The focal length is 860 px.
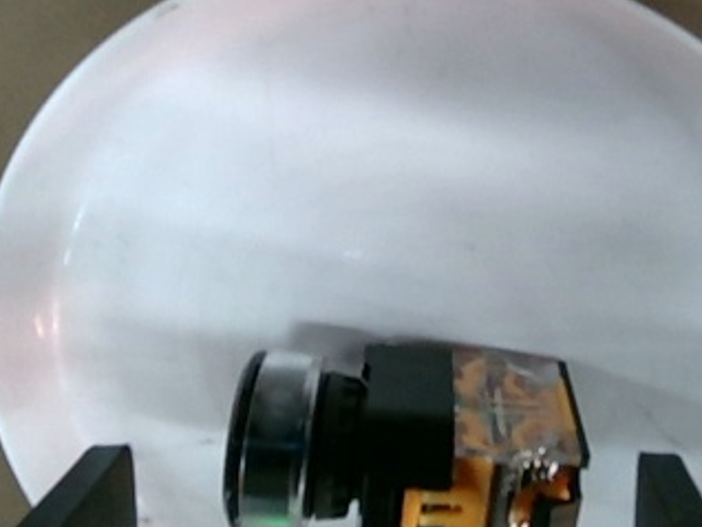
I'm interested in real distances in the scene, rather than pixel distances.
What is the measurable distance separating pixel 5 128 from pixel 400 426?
109 millimetres

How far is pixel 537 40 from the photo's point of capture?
15.2cm

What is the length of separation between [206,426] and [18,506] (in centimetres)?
6.4

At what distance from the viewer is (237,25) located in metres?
0.163

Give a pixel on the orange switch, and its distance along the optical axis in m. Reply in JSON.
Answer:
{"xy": [400, 453], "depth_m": 0.161}

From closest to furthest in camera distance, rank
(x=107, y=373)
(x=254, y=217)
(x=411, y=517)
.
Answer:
(x=411, y=517) → (x=254, y=217) → (x=107, y=373)

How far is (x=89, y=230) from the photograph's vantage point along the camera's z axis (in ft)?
0.634

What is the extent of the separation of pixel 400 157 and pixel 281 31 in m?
0.034

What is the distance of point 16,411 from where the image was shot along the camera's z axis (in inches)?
7.95

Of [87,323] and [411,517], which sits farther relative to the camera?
[87,323]

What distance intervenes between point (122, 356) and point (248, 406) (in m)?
0.053

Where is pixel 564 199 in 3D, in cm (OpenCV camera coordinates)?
(4.3, -1.3, 16.8)

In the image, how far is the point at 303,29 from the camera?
164 mm

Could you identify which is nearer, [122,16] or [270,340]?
[122,16]

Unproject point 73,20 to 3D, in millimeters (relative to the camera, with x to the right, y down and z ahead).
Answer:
(-57, -51, 180)

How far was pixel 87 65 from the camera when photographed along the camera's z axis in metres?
0.162

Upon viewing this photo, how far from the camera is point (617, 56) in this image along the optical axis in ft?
0.483

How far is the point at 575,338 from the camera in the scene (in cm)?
18.0

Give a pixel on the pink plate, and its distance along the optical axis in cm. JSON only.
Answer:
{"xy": [444, 159], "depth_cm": 17.0}
